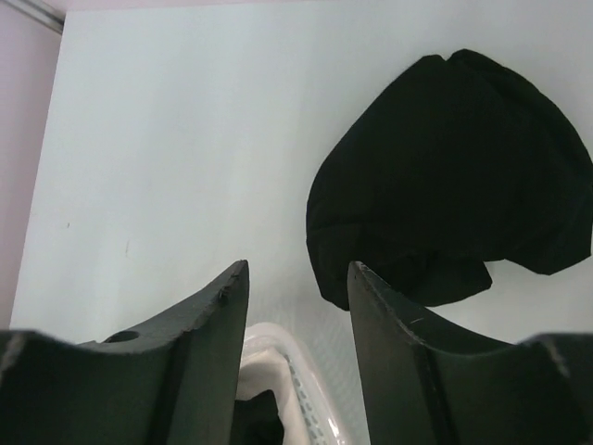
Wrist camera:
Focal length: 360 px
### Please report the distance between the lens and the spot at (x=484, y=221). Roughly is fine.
33 centimeters

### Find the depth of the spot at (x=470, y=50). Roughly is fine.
39 centimeters

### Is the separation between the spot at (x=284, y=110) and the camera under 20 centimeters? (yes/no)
no

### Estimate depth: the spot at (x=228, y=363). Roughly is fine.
11 centimeters

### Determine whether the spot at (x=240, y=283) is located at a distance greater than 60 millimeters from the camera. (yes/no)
yes

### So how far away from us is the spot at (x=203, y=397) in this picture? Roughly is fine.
8 centimeters

